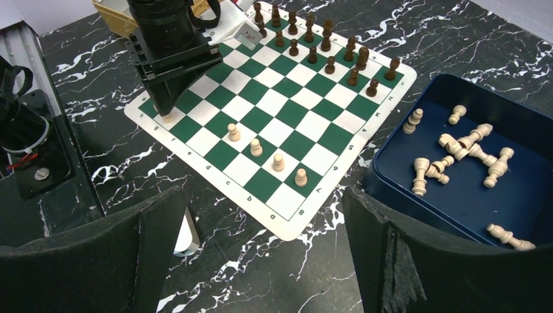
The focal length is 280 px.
Measured against the claw, the board seen at column 312, row 117 lies right.
Relative to the gripper, the blue tray seen at column 460, row 205 is on the right.
Taken left-right from the claw, the tan pawn seen at column 498, row 169 is located 0.277 metres to the right.
